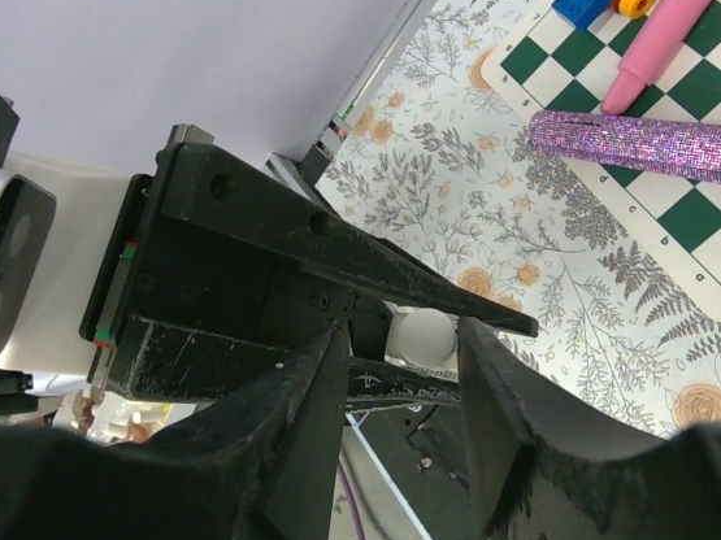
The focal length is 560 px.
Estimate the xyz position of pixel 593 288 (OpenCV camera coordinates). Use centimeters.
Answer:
(19.2, 1.5, 44.9)

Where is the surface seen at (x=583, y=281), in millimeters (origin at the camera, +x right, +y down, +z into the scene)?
(186, 9, 455)

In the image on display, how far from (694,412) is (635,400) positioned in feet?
0.13

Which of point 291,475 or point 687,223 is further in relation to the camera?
point 687,223

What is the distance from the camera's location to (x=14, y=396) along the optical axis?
0.47m

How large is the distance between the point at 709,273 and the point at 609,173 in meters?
0.11

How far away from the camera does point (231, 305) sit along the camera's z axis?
17.7cm

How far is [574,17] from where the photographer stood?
1.456 ft

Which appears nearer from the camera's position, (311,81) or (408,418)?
(408,418)

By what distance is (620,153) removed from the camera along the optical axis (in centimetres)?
41.5

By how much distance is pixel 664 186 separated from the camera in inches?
16.57

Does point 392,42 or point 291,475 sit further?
point 392,42

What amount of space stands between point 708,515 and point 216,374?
0.14 meters

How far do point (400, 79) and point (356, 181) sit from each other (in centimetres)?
12.4

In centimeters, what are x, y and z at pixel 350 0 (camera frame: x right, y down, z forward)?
(-1.2, -32.1, 66.4)

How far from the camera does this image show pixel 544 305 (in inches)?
18.69

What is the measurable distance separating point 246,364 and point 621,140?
36.2cm

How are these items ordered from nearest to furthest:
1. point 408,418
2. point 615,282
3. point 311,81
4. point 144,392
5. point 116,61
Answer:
point 144,392, point 615,282, point 408,418, point 116,61, point 311,81

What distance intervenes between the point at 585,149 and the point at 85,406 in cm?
85.1

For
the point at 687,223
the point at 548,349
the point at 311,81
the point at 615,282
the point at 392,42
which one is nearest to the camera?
the point at 687,223

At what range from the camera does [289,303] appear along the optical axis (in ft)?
0.63

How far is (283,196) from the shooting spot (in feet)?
0.55

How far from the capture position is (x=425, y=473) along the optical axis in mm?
525
